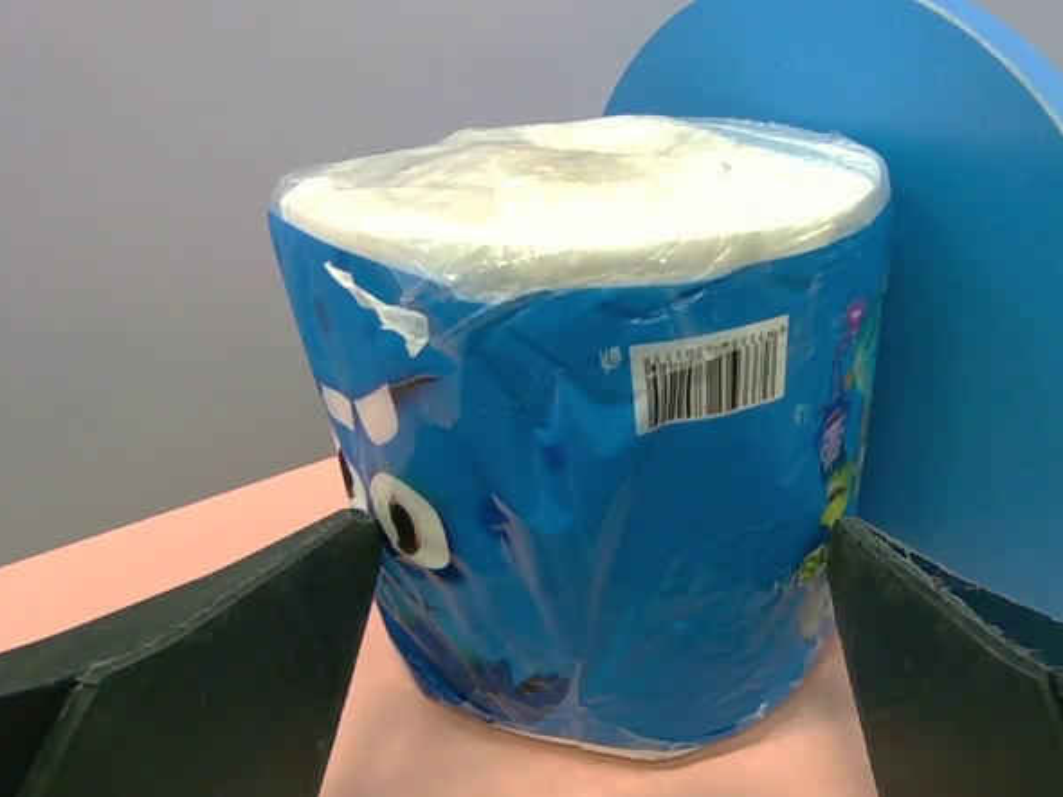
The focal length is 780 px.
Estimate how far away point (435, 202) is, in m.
0.111
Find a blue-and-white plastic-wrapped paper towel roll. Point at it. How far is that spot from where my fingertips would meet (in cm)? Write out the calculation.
Where the fingertips would meet: at (599, 531), depth ≈ 14.9 cm
Blue-and-white plastic-wrapped paper towel roll: at (584, 289), depth ≈ 9.7 cm
Ahead = object depth − fingertip depth = 9.7 − 14.9 = -5.2 cm
Right of the fingertips ≈ 0.0 cm
Down from the fingertips ≈ -3.6 cm
Distance = √(ahead² + right² + down²) = √((-5.2)² + 0.0² + (-3.6)²) = 6.3 cm
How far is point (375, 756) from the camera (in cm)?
15.3
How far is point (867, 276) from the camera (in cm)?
12.0
